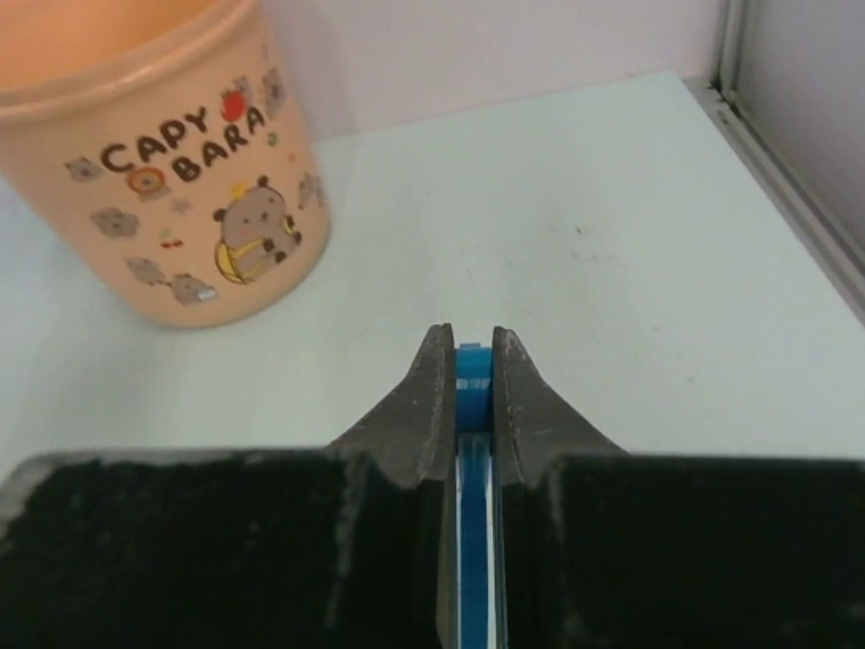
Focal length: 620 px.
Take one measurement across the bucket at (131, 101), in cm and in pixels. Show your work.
Real size ≈ 19.8 cm
Edges: (16, 188), (293, 99)
Size in pixels = √((293 - 16)² + (188 - 99)²) = 291 px
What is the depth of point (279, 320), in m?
0.527
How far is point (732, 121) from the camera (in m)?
0.668
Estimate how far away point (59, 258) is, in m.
0.635
